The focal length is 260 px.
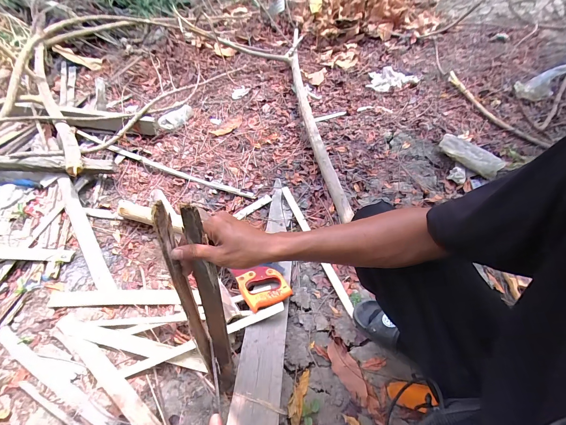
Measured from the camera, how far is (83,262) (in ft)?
2.756

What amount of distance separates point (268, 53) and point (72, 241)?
160.7 centimetres

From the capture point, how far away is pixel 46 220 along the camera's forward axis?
0.944 meters

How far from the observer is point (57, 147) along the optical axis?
1241 millimetres

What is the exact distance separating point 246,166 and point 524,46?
1893 millimetres

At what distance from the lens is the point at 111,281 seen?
2.670 feet

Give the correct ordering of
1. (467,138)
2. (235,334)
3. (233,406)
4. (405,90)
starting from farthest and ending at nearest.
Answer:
(405,90) → (467,138) → (235,334) → (233,406)

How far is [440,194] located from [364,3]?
1408 mm

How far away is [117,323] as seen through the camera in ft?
2.360

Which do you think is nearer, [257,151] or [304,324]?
[304,324]

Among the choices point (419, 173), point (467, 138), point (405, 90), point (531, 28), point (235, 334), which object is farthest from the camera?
point (531, 28)

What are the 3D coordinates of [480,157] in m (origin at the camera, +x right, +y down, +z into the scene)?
(0.783, -0.219, 1.051)

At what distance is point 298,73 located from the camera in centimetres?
150.4

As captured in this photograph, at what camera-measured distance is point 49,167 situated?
41.19 inches

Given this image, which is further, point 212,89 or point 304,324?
point 212,89

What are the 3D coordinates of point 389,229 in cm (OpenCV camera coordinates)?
(14.1, 2.3, 34.9)

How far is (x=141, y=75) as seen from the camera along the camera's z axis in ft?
5.867

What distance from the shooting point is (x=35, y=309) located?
761mm

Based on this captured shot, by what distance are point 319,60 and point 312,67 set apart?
12.2cm

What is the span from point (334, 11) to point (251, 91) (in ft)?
2.956

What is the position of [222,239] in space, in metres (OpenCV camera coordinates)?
(-0.074, 0.034, 0.326)

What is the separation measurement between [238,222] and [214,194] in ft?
2.323

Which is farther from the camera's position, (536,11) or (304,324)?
(536,11)
